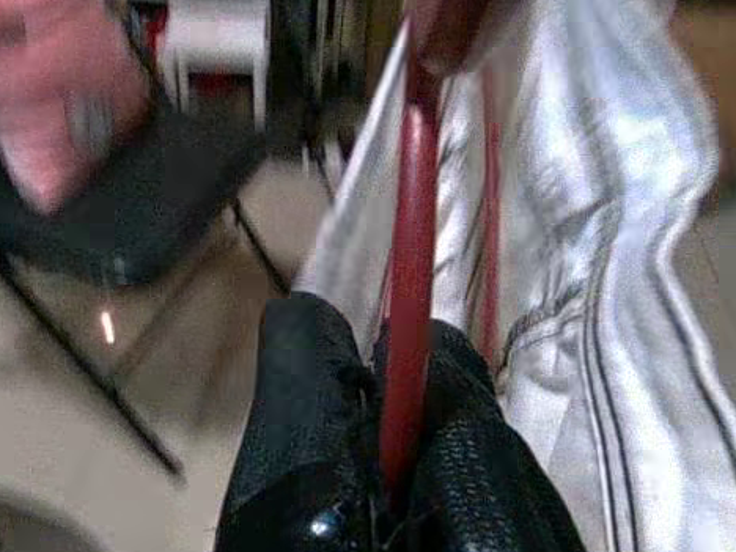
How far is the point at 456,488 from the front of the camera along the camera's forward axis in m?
0.062

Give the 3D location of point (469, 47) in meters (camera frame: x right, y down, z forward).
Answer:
(0.010, -0.023, 0.065)

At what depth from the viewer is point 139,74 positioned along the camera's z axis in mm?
867

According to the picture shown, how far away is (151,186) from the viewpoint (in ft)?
2.705

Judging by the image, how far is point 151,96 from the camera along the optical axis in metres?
0.902

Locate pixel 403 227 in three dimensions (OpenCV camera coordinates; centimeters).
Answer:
(0.4, -0.5, 6.7)

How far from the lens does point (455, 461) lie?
0.209ft

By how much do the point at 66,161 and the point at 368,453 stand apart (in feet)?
2.835

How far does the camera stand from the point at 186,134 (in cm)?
88.0

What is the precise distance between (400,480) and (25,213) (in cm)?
85.5

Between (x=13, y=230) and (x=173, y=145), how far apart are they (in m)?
0.238

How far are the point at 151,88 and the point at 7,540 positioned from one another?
2.412 feet

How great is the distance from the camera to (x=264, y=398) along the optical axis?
0.071 metres

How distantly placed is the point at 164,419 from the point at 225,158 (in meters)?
0.400

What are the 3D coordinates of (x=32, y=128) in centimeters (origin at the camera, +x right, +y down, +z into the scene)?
(-42.8, -18.9, 77.5)

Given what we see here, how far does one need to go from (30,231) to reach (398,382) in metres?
0.831

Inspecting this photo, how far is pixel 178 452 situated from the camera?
90.5cm

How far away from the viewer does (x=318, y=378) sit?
0.071 meters
